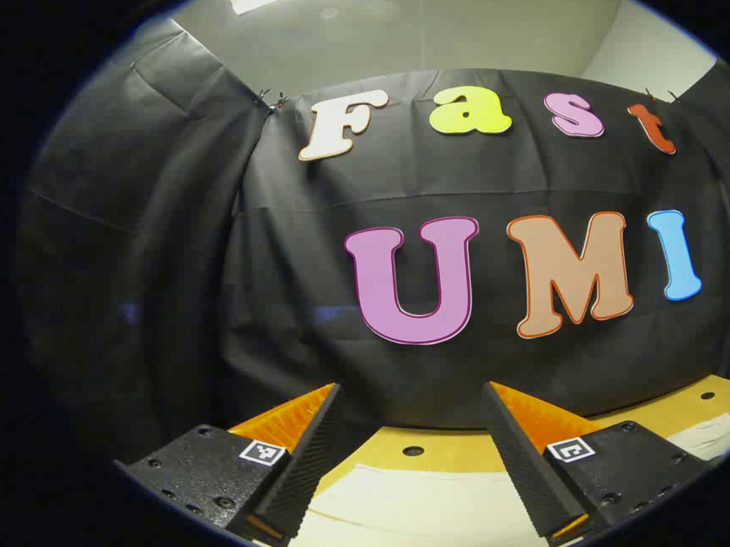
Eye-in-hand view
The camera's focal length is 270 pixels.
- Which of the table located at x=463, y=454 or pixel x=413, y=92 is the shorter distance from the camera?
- the table located at x=463, y=454
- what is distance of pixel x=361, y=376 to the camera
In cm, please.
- 62.9 cm
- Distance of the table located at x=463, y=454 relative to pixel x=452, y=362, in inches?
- 10.8 in
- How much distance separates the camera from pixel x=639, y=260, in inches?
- 15.4 in
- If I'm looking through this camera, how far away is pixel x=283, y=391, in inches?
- 27.4 in
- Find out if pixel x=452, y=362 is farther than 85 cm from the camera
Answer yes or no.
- no
